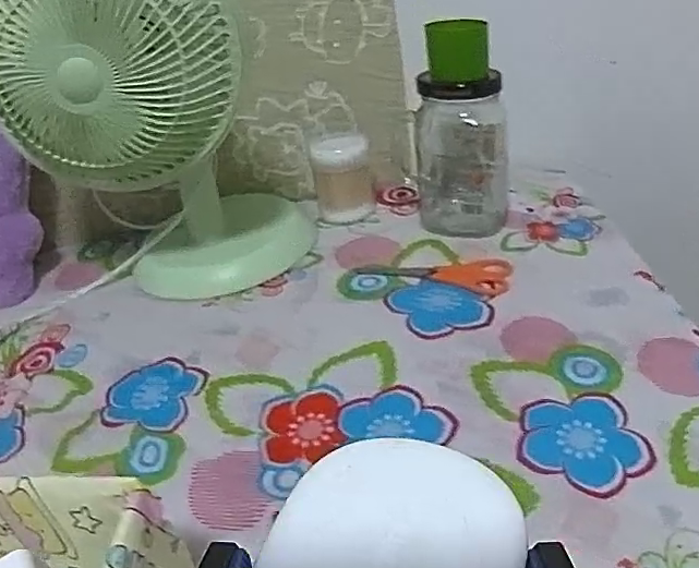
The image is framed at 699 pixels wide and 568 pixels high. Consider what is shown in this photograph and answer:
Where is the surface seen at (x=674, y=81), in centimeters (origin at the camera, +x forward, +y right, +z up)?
(66.7, 35.5, 23.9)

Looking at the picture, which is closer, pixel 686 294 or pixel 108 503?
pixel 108 503

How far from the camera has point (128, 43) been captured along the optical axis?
407 mm

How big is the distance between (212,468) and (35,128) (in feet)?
0.936

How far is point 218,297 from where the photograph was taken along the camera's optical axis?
555 millimetres

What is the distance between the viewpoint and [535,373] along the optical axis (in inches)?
16.45

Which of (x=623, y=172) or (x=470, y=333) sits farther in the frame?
(x=623, y=172)

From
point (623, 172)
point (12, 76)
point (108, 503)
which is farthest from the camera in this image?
point (623, 172)

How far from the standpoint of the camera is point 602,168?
717mm

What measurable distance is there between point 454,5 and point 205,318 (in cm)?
38.5

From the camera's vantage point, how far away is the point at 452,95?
52.5cm

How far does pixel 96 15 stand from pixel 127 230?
33.5 centimetres

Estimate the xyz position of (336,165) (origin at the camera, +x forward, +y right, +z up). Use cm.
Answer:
(61.7, -1.3, 11.0)

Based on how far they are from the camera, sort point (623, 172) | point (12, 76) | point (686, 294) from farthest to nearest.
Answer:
point (686, 294)
point (623, 172)
point (12, 76)

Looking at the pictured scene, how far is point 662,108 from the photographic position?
26.86 inches

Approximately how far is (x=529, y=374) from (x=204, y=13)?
12.55 inches

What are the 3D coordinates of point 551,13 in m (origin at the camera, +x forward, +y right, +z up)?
(0.629, 0.200, 0.284)

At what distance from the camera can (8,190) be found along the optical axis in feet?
1.924

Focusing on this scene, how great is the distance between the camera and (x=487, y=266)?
0.538 meters

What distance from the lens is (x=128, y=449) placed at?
40.6 cm

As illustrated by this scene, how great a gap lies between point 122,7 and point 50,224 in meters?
0.366

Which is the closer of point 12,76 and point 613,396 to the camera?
point 613,396

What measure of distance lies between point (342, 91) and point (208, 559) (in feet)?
1.985
